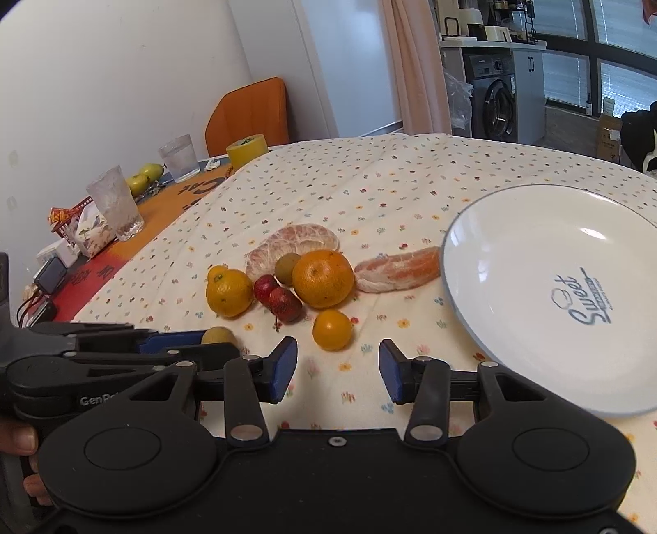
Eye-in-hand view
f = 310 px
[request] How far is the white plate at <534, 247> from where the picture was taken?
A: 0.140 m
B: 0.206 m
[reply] B
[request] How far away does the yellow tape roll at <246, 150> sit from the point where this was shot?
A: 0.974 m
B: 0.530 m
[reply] B
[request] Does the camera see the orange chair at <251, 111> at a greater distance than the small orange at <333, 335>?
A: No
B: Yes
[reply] B
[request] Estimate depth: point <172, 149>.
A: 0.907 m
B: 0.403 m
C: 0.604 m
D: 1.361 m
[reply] C
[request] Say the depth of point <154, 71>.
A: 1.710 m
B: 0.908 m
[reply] B
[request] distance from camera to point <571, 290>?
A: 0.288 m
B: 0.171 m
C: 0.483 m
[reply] B
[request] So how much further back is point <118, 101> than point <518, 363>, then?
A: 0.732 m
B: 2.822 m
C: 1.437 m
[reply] A
